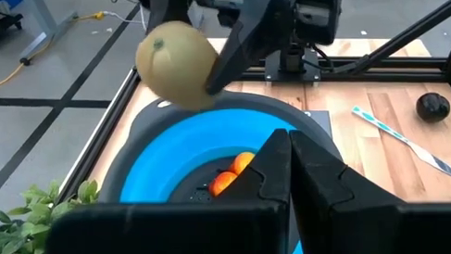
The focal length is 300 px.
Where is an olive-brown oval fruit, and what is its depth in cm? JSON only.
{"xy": [176, 53], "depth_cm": 17.5}
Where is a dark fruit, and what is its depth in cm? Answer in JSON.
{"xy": [432, 106], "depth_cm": 56.7}
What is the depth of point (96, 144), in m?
0.55
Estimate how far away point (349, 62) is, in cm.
71.0
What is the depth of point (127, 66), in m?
2.19
